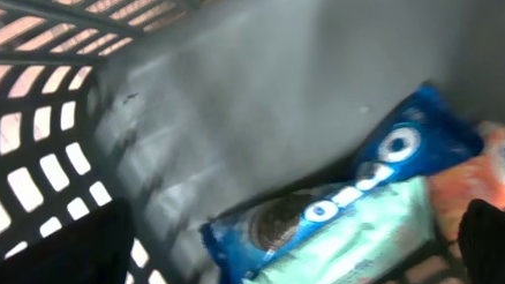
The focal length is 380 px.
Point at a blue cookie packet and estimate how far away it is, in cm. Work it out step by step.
Position in the image: (421, 141)
Opposite edges: (216, 261), (456, 116)
Size in the image = √((456 − 216)² + (261 − 116)²) = 280 px
True size ≈ 18.6 cm
Depth = focal length × true size / size in the image = 380 × 18.6 / 280 = 25.2 cm
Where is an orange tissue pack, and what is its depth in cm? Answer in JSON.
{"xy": [495, 178], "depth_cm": 25.1}
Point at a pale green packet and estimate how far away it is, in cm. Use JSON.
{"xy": [382, 230], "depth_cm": 23.2}
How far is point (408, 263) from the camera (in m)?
0.273
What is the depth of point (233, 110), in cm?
26.2
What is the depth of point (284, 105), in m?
0.264
